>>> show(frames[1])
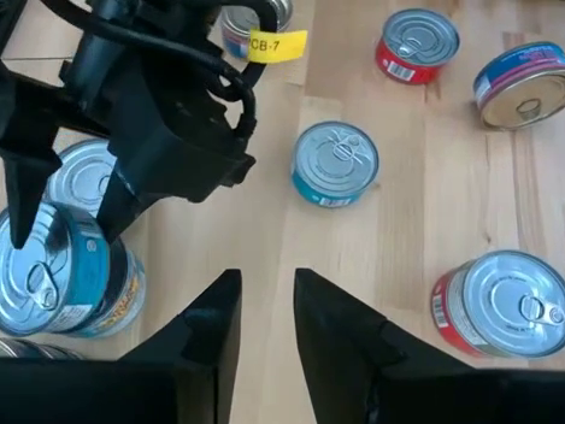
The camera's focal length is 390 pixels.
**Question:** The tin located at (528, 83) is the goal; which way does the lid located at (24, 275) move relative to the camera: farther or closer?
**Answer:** farther

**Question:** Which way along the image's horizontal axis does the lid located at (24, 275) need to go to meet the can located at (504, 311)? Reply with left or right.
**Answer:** right

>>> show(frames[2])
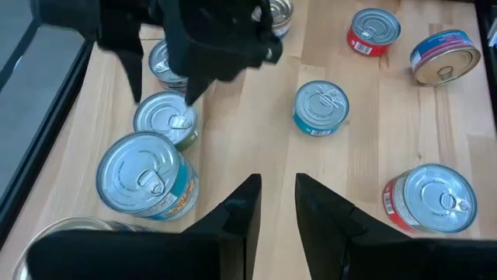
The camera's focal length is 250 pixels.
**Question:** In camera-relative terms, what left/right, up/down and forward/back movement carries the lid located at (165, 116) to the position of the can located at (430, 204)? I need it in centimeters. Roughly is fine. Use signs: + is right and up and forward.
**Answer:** (+34, -11, -3)

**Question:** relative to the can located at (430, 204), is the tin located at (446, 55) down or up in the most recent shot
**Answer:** up

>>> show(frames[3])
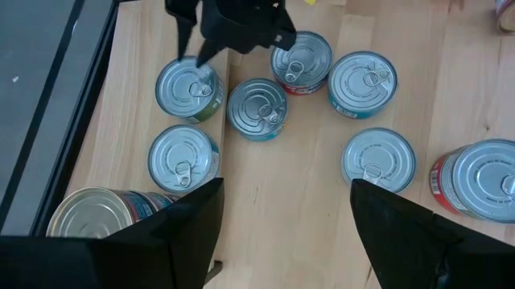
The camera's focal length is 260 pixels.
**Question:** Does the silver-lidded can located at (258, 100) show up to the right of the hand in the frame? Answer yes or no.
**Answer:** no

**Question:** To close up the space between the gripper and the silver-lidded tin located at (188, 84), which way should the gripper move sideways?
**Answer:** left

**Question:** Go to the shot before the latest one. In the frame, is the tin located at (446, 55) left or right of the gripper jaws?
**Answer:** right

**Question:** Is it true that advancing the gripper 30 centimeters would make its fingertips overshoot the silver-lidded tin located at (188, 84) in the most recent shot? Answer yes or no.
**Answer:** yes

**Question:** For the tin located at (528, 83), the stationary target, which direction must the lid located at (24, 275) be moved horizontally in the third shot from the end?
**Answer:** right

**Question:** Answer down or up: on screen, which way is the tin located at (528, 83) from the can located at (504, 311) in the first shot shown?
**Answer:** up

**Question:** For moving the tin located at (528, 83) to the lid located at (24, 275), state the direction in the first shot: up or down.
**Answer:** down

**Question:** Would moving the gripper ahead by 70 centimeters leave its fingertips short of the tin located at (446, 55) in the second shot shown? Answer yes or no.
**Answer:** no

